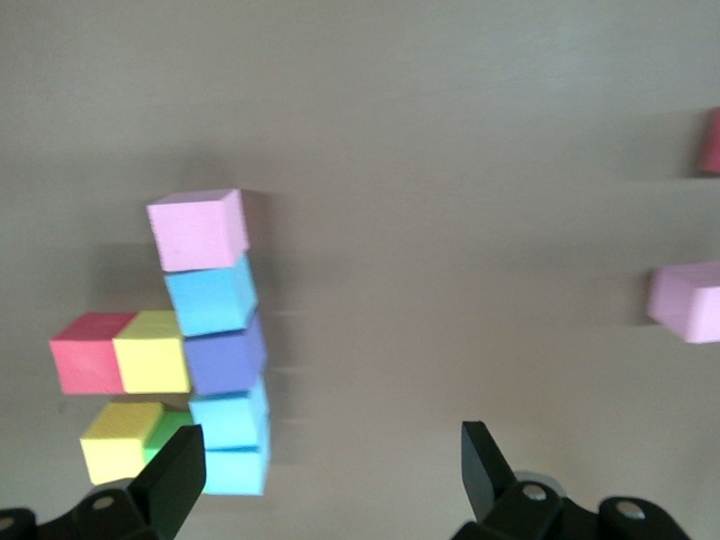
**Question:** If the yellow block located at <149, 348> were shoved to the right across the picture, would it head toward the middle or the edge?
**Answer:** the middle

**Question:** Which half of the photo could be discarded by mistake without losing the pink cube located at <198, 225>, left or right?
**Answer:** right

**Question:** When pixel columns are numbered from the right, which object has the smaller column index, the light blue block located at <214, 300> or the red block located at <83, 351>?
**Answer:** the light blue block

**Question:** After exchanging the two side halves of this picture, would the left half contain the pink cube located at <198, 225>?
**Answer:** no

